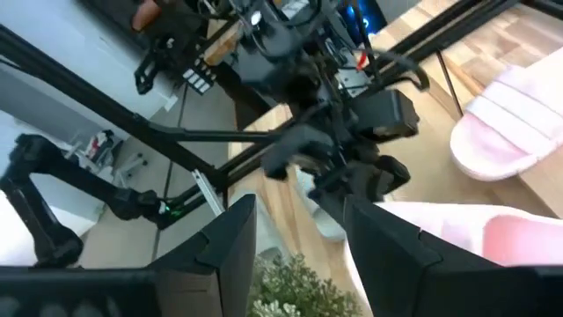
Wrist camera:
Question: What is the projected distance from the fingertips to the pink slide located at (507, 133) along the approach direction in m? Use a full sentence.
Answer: The forward distance from the fingertips along the tool axis to the pink slide located at (507, 133) is 0.220 meters.

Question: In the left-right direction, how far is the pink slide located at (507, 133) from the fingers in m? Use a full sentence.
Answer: The lateral offset of the pink slide located at (507, 133) from the gripper fingertips is 0.251 meters to the right.

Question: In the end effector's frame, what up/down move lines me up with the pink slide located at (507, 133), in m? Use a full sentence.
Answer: The up/down move of the end effector in its own frame that lines it up with the pink slide located at (507, 133) is 0.035 meters down.

